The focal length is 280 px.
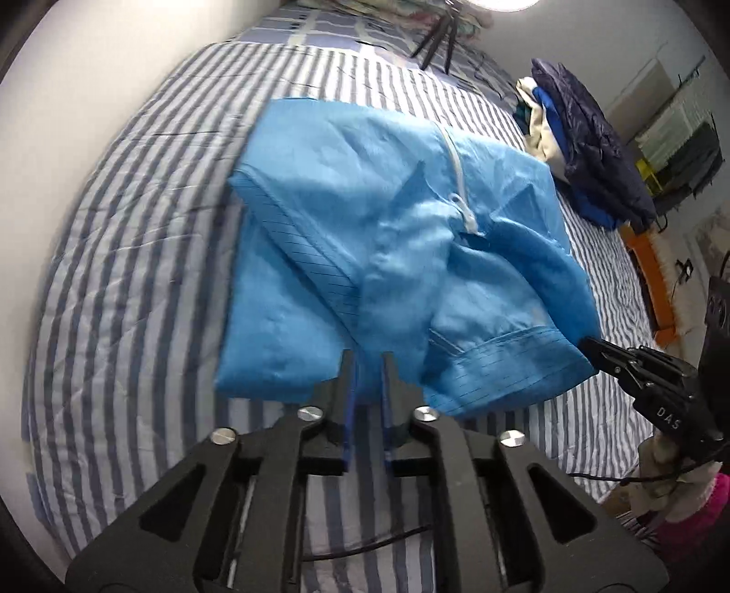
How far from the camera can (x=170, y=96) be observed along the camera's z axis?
0.21 m

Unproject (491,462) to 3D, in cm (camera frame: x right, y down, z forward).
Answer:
(3.5, 4.8, 6.1)

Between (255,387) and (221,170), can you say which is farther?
(221,170)

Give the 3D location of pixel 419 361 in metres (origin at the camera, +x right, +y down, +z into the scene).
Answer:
(0.030, 0.038, 0.144)

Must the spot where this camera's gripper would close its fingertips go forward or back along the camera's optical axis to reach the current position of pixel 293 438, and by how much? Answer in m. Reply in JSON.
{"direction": "back", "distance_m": 0.066}

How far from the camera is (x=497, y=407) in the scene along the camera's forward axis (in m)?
0.14

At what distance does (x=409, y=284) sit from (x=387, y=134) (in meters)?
0.13

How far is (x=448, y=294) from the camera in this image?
16.6cm

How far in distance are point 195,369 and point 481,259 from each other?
7.82 inches

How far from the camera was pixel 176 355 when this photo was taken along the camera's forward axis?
0.14 m

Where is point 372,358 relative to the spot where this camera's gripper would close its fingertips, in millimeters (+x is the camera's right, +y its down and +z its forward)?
(4, 0, 9)

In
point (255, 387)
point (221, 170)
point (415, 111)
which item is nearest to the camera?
point (255, 387)

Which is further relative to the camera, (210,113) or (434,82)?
(434,82)

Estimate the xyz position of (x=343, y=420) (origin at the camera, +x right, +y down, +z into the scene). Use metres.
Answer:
(-0.006, 0.037, 0.073)

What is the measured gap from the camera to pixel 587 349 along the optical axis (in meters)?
0.16

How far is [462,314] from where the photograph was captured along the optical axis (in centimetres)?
15.9

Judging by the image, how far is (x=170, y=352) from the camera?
137 mm

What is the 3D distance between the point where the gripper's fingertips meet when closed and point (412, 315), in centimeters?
3.7

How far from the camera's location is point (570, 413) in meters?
0.21

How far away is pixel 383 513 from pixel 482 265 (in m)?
0.18

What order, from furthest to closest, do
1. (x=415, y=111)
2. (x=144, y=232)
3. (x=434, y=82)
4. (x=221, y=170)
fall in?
(x=434, y=82) → (x=415, y=111) → (x=221, y=170) → (x=144, y=232)

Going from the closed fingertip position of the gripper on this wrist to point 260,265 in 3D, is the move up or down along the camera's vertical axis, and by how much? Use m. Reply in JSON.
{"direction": "up", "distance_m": 0.049}

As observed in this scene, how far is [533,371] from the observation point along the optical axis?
148 millimetres

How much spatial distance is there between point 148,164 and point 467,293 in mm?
283

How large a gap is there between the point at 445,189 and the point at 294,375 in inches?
6.60

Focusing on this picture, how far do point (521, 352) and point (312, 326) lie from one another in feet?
0.42

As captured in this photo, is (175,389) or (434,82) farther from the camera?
(434,82)
